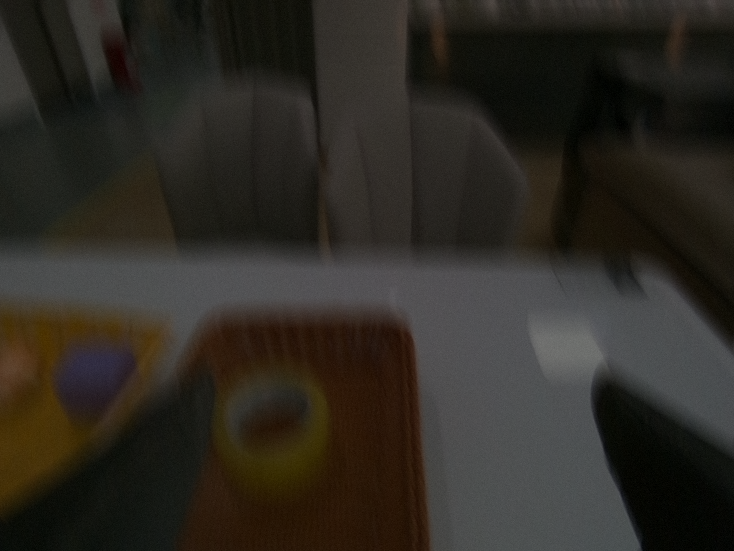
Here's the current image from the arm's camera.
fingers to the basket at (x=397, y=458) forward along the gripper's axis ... 8.2 inches
